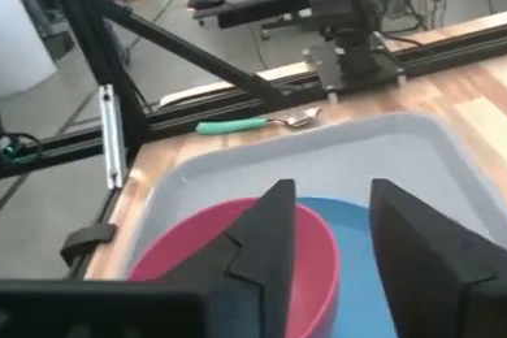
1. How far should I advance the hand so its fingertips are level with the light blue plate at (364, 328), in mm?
134mm more.
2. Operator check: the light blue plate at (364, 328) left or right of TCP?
Looks like right.
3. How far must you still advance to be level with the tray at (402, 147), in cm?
35.4cm more.
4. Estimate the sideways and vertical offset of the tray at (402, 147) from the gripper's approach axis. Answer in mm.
It's 117mm right and 143mm down in the gripper's frame.
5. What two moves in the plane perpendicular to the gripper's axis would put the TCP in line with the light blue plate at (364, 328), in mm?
The gripper should go 41mm right and 187mm down.
